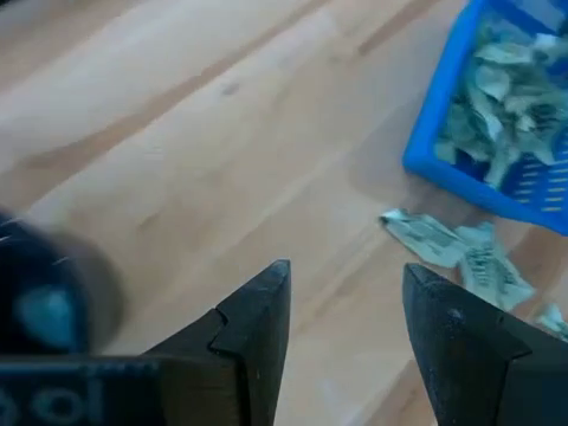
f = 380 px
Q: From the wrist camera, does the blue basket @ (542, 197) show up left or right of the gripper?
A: Right
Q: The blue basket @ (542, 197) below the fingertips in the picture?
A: No
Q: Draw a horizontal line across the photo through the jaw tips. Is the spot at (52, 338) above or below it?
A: Below
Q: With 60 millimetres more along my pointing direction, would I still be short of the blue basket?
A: Yes
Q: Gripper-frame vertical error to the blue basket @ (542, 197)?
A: Down: 20 millimetres
